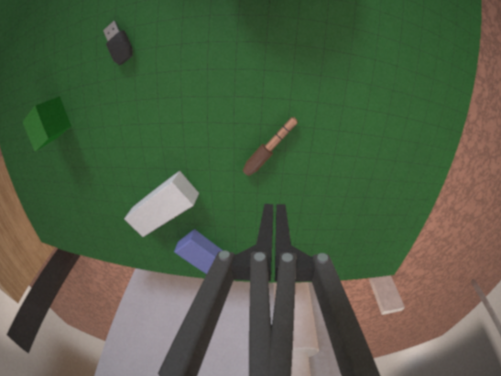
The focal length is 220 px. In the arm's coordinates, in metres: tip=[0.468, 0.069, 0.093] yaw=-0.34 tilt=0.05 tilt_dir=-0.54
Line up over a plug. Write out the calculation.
Plug: pixel (267, 148)
Going straight down, the gripper lands at: (272, 171)
Gap right in the image ~ -0.004 m
Gap up in the image ~ 0.023 m
Image right, in the arm's axes = (cos(yaw), sin(yaw)) = (cos(-0.34), sin(-0.34)) = (0.943, -0.333)
Image up, in the arm's axes = (-sin(yaw), cos(yaw)) = (0.333, 0.943)
Move = gap right * image right + gap up * image up = -0.004 * (0.943, -0.333) + 0.023 * (0.333, 0.943) = (0.004, 0.023) m
Target = tip + move = (0.468, 0.069) + (0.004, 0.023) = (0.472, 0.092) m
Length of the move = sqrt(0.004**2 + 0.023**2) = 0.023 m
Already lined up (within 0.02 m)? 0.023 >= 0.02, so no
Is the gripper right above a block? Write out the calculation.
Block: pixel (162, 204)
Going straight down, the gripper lands at: (272, 171)
Gap right in the image ~ -0.090 m
Gap up in the image ~ -0.020 m
Image right, in the arm's axes = (cos(yaw), sin(yaw)) = (cos(-0.34), sin(-0.34)) = (0.943, -0.333)
Image up, in the arm's axes = (-sin(yaw), cos(yaw)) = (0.333, 0.943)
Move = gap right * image right + gap up * image up = -0.090 * (0.943, -0.333) + (-0.020) * (0.333, 0.943) = (-0.092, 0.011) m
Target = tip + move = (0.468, 0.069) + (-0.092, 0.011) = (0.376, 0.080) m
Length of the move = sqrt((-0.092)**2 + 0.011**2) = 0.093 m
Lined up (within 0.02 m)? 0.093 >= 0.02, so no
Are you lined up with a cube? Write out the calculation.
Cube: pixel (46, 122)
Going straight down, the gripper lands at: (272, 171)
Gap right in the image ~ -0.193 m
Gap up in the image ~ 0.066 m
Image right, in the arm's axes = (cos(yaw), sin(yaw)) = (cos(-0.34), sin(-0.34)) = (0.943, -0.333)
Image up, in the arm's axes = (-sin(yaw), cos(yaw)) = (0.333, 0.943)
Move = gap right * image right + gap up * image up = -0.193 * (0.943, -0.333) + 0.066 * (0.333, 0.943) = (-0.160, 0.127) m
Target = tip + move = (0.468, 0.069) + (-0.160, 0.127) = (0.308, 0.196) m
Length of the move = sqrt((-0.160)**2 + 0.127**2) = 0.204 m
Lined up (within 0.02 m)? 0.204 >= 0.02, so no
